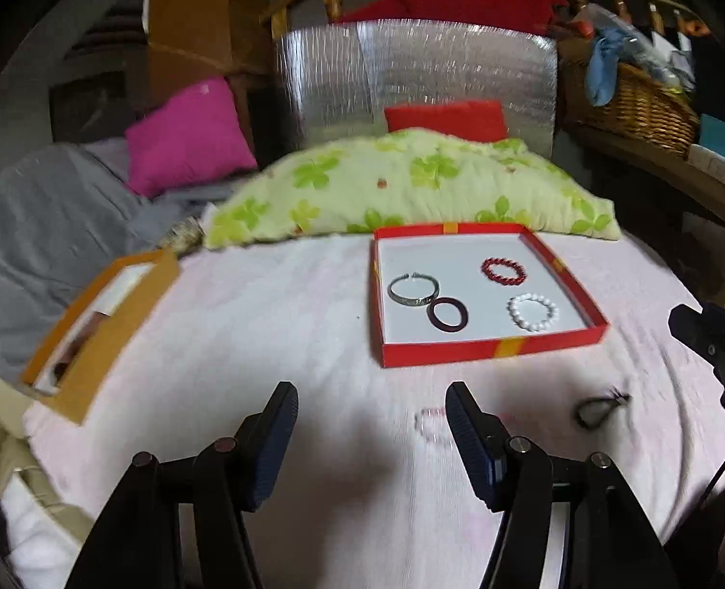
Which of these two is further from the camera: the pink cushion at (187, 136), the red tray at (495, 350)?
the pink cushion

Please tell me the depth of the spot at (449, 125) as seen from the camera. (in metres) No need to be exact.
0.83 metres

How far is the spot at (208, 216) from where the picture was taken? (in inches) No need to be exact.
24 inches

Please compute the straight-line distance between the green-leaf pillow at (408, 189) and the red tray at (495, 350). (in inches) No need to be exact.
13 inches

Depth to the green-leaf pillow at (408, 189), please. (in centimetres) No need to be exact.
50 centimetres

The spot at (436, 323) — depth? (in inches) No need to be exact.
12 inches

